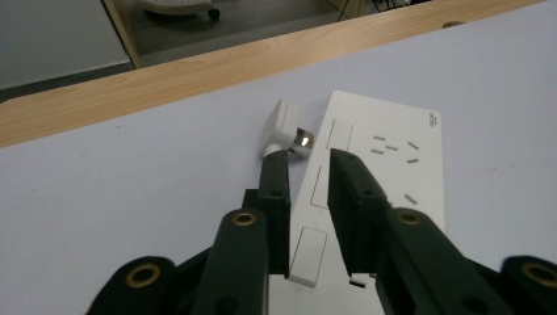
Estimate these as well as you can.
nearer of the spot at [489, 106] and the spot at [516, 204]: the spot at [516, 204]
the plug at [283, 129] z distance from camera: 19.2 cm
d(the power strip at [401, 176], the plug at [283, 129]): 8.2 cm
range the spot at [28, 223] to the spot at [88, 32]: 118.2 cm
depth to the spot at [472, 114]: 24.9 cm
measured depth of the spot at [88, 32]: 108.2 cm
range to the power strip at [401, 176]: 18.0 cm
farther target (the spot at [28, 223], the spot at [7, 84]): the spot at [7, 84]
